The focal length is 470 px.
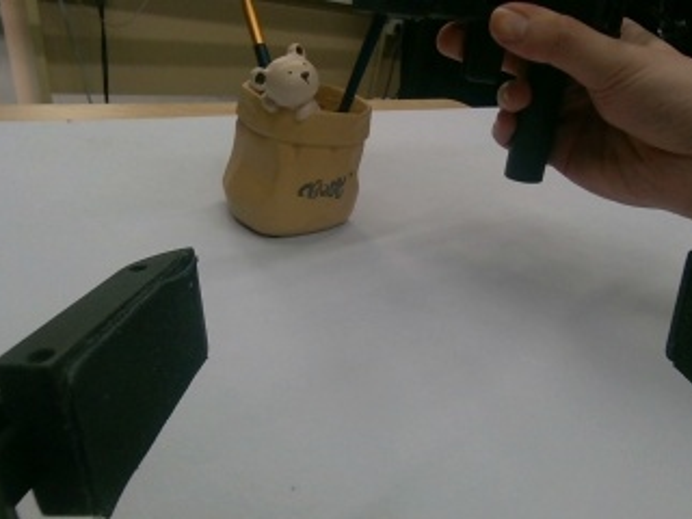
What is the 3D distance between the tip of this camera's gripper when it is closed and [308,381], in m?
0.106

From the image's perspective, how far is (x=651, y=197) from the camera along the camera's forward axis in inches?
9.43

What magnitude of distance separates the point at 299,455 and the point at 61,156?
0.901 feet

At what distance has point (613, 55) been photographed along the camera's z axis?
20.8cm

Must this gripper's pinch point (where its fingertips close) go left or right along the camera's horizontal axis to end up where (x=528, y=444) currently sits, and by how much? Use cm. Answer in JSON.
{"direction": "right", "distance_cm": 5.5}

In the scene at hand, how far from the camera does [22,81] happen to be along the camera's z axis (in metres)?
1.688

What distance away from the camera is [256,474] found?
0.160 m

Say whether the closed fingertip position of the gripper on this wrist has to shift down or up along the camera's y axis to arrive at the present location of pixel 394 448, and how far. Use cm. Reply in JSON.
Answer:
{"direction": "down", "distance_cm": 6.9}

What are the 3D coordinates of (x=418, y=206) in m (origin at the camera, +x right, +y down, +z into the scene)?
(0.057, -0.041, 0.363)

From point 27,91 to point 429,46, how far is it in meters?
1.344

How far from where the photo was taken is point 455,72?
1.443m

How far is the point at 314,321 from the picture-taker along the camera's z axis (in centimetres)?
23.0

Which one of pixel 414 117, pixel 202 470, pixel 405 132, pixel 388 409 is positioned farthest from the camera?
pixel 414 117

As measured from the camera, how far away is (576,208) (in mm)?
421

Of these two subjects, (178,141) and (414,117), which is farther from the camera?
(414,117)

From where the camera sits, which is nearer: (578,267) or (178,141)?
(578,267)

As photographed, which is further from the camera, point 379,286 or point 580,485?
point 379,286

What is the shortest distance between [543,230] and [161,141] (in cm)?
31.1

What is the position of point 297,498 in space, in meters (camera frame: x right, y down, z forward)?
(-0.016, 0.078, 0.155)

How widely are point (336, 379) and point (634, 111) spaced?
19.0 cm

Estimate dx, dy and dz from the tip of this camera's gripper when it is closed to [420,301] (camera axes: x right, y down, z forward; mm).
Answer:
(22, 21, 147)

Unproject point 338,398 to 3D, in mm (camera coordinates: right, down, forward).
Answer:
(-3, 57, 192)

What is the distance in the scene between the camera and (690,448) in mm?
196

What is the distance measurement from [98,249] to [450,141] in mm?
387

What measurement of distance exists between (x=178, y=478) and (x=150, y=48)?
160.4cm

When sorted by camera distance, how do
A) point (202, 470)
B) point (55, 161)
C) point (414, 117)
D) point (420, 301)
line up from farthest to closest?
point (414, 117)
point (55, 161)
point (420, 301)
point (202, 470)

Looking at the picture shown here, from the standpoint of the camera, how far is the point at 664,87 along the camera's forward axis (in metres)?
0.205
